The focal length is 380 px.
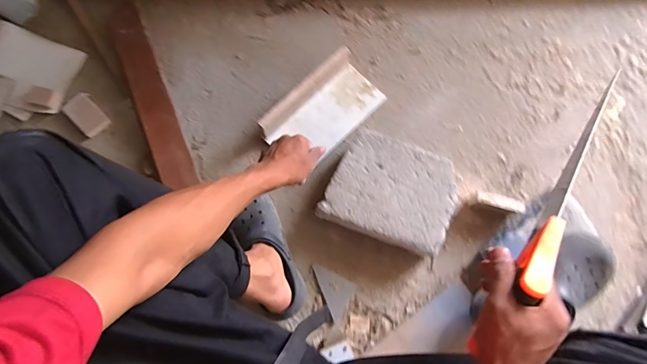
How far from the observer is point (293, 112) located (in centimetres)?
85.3

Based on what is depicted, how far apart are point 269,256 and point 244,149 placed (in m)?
0.28

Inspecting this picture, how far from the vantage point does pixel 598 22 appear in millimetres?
960

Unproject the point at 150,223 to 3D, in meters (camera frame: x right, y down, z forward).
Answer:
(-0.164, 0.039, 0.361)

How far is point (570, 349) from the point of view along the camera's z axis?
1.582 feet

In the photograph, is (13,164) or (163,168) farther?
(163,168)

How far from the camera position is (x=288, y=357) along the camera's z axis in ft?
1.38

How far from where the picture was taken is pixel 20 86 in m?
0.85

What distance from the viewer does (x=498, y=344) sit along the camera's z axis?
13.41 inches

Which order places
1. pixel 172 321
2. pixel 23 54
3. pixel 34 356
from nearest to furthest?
pixel 34 356, pixel 172 321, pixel 23 54

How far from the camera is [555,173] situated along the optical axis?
836 mm

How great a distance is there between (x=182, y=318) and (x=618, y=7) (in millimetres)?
1222

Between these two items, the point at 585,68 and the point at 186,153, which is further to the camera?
the point at 585,68

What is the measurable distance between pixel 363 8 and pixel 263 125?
16.71 inches

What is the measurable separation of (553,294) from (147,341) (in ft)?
1.30

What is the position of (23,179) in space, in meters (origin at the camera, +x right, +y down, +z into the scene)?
(-0.272, -0.003, 0.344)

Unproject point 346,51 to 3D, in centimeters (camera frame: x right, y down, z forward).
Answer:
(5.1, -29.2, 85.2)

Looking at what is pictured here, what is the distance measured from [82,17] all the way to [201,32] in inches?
10.87

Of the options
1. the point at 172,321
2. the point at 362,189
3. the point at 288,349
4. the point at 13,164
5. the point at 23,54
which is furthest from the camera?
the point at 23,54

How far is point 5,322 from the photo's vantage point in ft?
0.80

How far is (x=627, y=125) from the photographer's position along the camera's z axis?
883mm

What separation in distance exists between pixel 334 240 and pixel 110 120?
22.53 inches

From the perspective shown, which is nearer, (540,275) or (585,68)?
(540,275)
